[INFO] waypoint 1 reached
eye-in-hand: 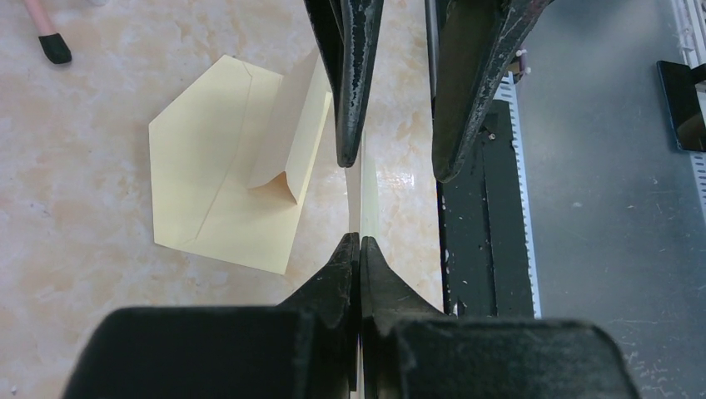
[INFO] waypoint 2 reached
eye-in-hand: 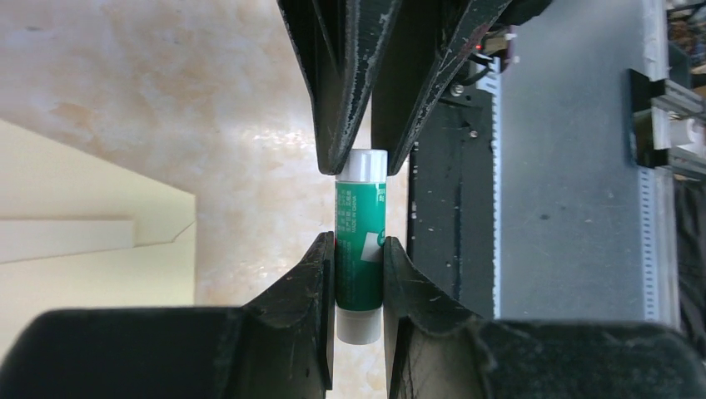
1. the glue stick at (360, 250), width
18mm
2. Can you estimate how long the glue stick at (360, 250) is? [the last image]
73mm
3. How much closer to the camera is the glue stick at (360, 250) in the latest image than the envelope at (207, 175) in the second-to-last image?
240mm
